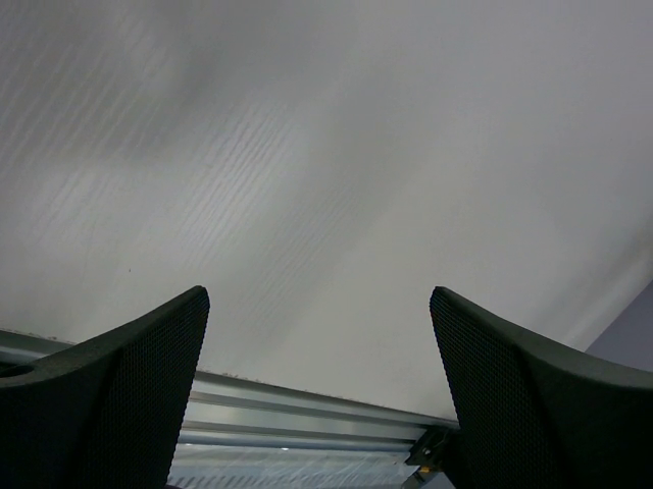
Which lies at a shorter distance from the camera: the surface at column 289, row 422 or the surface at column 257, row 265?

Out of the surface at column 289, row 422 and the surface at column 257, row 265, closest to the camera is the surface at column 257, row 265.

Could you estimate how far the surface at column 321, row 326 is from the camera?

The surface at column 321, row 326 appears at a camera distance of 32.9 centimetres.

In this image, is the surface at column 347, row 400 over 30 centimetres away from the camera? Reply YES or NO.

YES

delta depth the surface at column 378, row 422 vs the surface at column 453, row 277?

The extra depth of the surface at column 378, row 422 over the surface at column 453, row 277 is 8.0 centimetres.

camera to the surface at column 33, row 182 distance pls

The distance from the camera to the surface at column 33, row 182 is 17.9 centimetres.

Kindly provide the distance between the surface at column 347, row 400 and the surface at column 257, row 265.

A string stretched from the surface at column 347, row 400 to the surface at column 257, row 265 would measure 21.4 centimetres.

